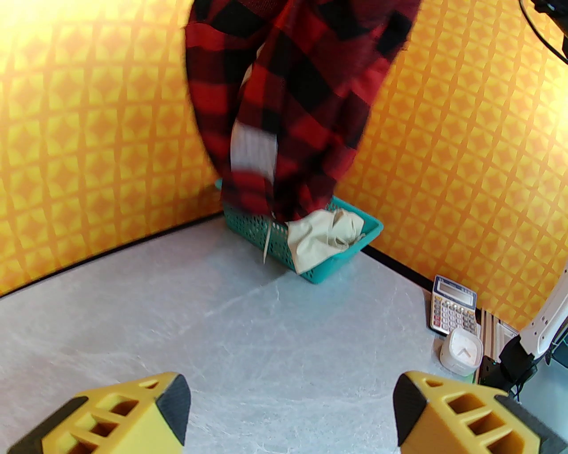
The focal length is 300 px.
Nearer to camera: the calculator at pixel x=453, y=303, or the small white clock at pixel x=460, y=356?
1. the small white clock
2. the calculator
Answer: 1. the small white clock
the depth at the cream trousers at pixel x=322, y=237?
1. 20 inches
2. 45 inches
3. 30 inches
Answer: 1. 20 inches
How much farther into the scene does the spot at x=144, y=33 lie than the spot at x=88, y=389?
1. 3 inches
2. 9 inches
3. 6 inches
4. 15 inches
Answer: 1. 3 inches
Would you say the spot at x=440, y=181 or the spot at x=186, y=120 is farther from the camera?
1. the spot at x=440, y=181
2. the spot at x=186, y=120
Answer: 1. the spot at x=440, y=181
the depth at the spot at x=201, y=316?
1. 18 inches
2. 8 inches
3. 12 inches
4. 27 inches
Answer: 1. 18 inches
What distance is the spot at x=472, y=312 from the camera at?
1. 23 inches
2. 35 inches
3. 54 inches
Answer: 1. 23 inches
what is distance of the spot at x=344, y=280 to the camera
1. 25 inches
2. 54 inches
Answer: 1. 25 inches
